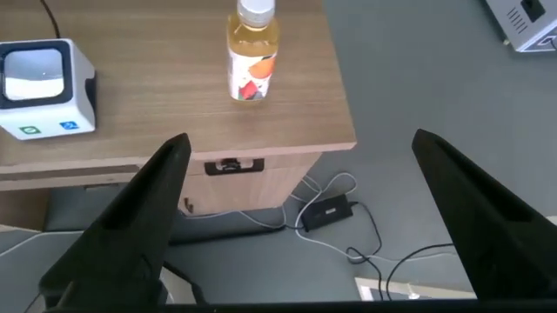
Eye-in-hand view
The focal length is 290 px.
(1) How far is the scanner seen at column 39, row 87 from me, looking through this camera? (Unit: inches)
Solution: Approximately 13.7 in.
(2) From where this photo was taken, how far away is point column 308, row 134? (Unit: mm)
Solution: Approximately 439 mm.
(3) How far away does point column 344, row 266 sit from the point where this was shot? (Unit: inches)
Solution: Approximately 42.0 in.
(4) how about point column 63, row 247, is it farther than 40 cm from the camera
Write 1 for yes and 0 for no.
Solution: 1
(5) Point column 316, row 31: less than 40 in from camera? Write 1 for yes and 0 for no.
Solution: 1
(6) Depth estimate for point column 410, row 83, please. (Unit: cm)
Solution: Approximately 142.9 cm.
